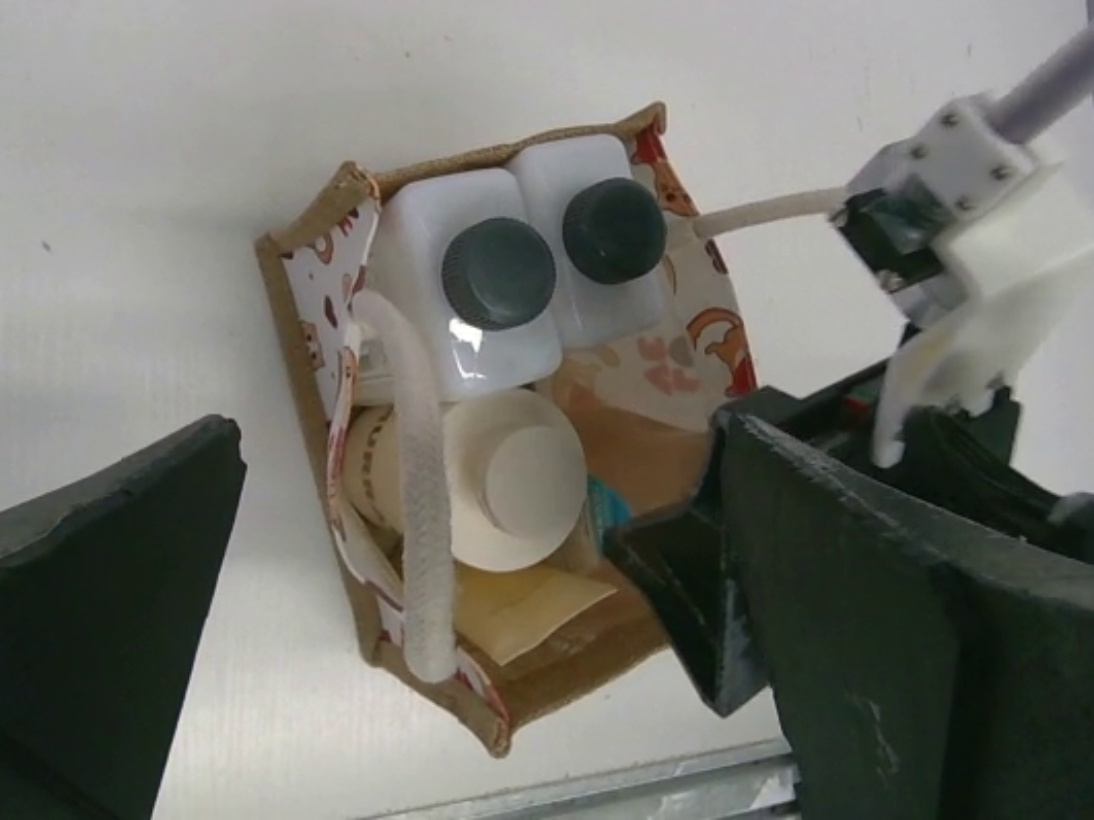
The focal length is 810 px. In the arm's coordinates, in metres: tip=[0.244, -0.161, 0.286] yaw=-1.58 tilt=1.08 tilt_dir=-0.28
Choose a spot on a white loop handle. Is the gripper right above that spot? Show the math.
White loop handle: pixel (423, 514)
Spot straight below the gripper: (422, 433)
Gap right in the picture ~ 0.000 m
Gap up in the picture ~ -0.017 m
Picture right, in the arm's axes = (cos(yaw), sin(yaw)) = (cos(-1.58), sin(-1.58)) = (-0.009, -1.000)
Picture up, in the arm's axes = (-sin(yaw), cos(yaw)) = (1.000, -0.009)
Move = gap right * picture right + gap up * picture up = 0.000 * (-0.009, -1.000) + (-0.017) * (1.000, -0.009) = (-0.017, 0.000) m
New position = tip + move = (0.244, -0.161) + (-0.017, 0.000) = (0.227, -0.161) m
Length of the move = sqrt((-0.017)**2 + 0.000**2) = 0.017 m
Lined up (within 0.02 m)? 0.017 < 0.02, so yes
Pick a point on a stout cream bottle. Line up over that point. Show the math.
Stout cream bottle: pixel (514, 481)
Spot straight below the gripper: (422, 433)
Gap right in the picture ~ 0.068 m
Gap up in the picture ~ -0.014 m
Picture right, in the arm's axes = (cos(yaw), sin(yaw)) = (cos(-1.58), sin(-1.58)) = (-0.009, -1.000)
Picture up, in the arm's axes = (-sin(yaw), cos(yaw)) = (1.000, -0.009)
Move = gap right * picture right + gap up * picture up = 0.068 * (-0.009, -1.000) + (-0.014) * (1.000, -0.009) = (-0.015, -0.068) m
New position = tip + move = (0.244, -0.161) + (-0.015, -0.068) = (0.229, -0.229) m
Length of the move = sqrt((-0.015)**2 + (-0.068)**2) = 0.070 m
Lined up before the move (within 0.02 m)? 0.070 >= 0.02, so no
